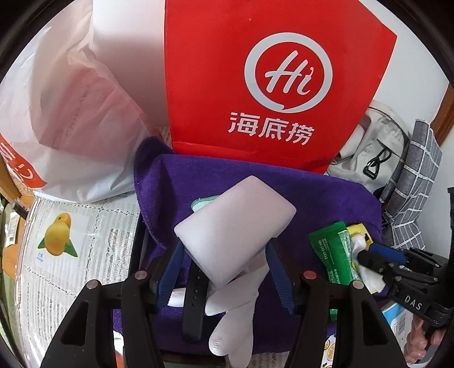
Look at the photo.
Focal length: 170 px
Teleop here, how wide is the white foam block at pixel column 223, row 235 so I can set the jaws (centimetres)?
About 4.9 centimetres.
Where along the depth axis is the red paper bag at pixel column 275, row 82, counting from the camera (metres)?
It's 0.127 metres away.
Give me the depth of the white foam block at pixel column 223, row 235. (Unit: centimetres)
Approximately 10.8 centimetres.
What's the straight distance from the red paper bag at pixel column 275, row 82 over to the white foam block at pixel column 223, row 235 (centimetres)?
They're about 13.7 centimetres apart.
